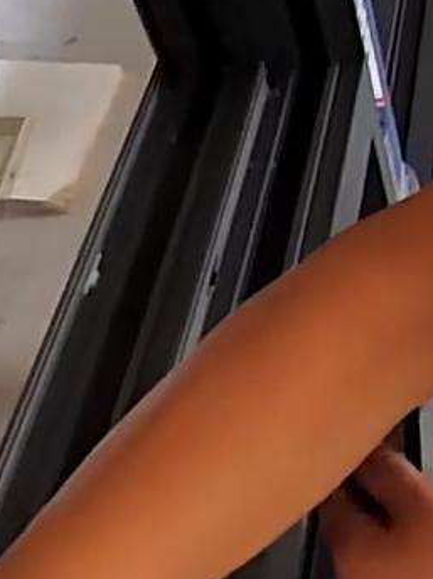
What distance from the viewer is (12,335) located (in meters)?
1.031

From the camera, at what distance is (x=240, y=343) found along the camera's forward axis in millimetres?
338

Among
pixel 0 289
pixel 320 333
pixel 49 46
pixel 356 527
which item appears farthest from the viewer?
pixel 49 46

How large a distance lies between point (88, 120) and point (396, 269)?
0.917 m

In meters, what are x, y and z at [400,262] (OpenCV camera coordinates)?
(0.062, -0.009, 0.319)

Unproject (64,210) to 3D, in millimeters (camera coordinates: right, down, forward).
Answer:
(-175, -94, 1130)

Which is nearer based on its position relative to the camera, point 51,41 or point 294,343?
point 294,343

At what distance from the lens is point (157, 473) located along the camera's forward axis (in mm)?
323

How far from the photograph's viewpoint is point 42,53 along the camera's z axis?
1340mm

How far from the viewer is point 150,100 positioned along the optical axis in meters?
0.627

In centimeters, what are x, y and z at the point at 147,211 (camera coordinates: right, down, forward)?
(-4.4, -5.0, 61.4)

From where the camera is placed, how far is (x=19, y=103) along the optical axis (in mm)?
1202

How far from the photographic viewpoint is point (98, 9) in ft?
4.450

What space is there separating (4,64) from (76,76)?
0.109 m

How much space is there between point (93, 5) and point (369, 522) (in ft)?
3.620

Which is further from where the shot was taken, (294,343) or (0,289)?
(0,289)

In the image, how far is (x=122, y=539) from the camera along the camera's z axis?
12.62 inches

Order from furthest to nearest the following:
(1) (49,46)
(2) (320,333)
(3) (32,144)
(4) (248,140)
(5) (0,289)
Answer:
(1) (49,46) → (3) (32,144) → (5) (0,289) → (4) (248,140) → (2) (320,333)

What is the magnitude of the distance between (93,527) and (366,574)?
13.5 cm

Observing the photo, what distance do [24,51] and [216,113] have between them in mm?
779

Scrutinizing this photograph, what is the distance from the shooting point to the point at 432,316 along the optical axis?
0.318 meters

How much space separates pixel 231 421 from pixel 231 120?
0.352 meters
